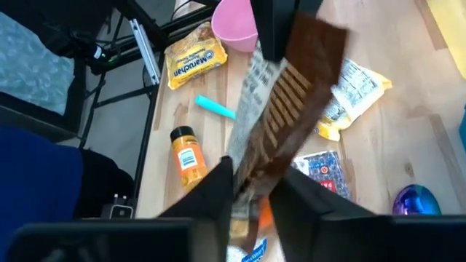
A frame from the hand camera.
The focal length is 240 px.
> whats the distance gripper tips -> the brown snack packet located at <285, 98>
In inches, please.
The brown snack packet located at <285, 98> is 1.7 inches away.
